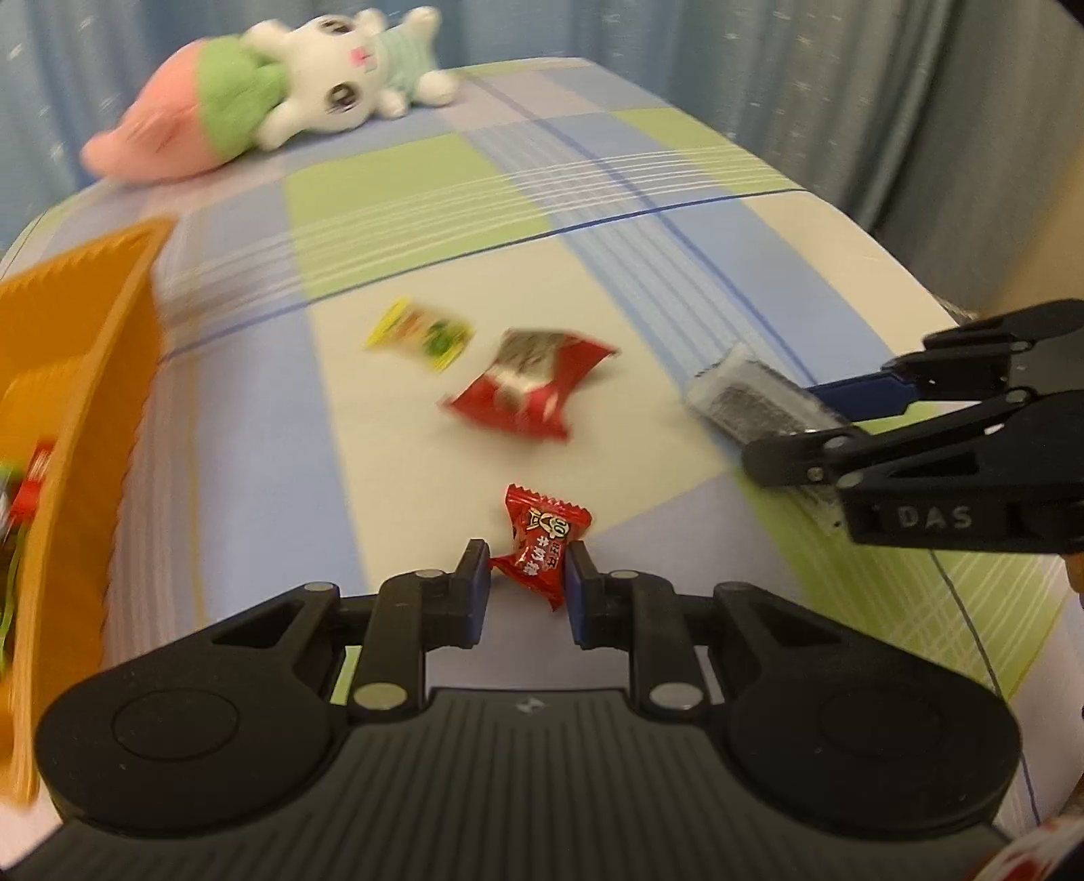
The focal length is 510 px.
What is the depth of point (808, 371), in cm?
22.7
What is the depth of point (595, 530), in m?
0.180
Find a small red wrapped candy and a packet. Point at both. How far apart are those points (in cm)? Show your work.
Small red wrapped candy: pixel (543, 536), depth ≈ 16.0 cm
Packet: pixel (746, 394), depth ≈ 19.2 cm
Gap across the image ≈ 9.7 cm
Depth gap = 19.2 - 16.0 = 3.2 cm
Distance = √(gap across the image² + depth gap²) = √(9.7² + 3.2²) = 10.2 cm
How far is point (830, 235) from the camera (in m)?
0.301
